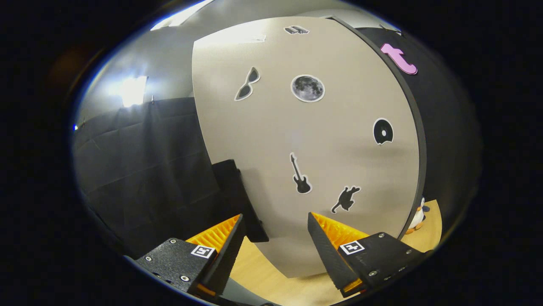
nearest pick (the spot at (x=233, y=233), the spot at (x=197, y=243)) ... the spot at (x=197, y=243)
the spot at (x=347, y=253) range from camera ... 0.058m
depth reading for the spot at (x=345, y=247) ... 0.065m
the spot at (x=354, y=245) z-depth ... 0.064m
